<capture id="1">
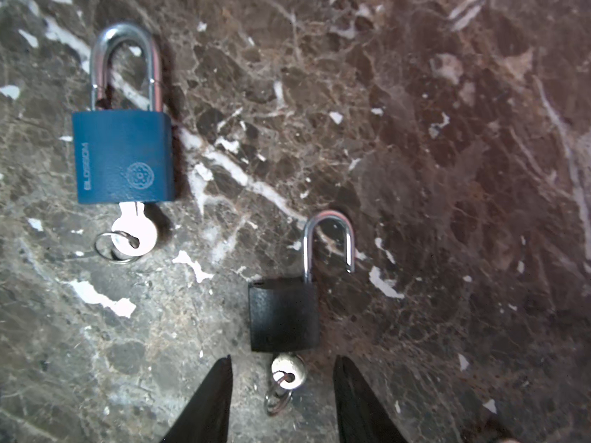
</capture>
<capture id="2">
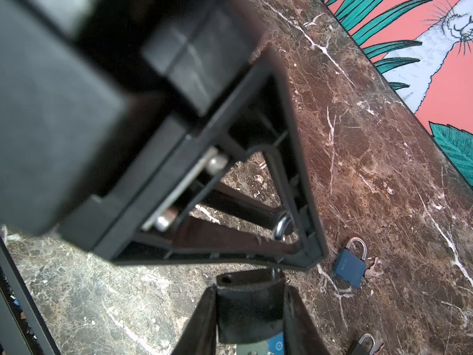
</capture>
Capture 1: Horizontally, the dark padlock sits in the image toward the left.
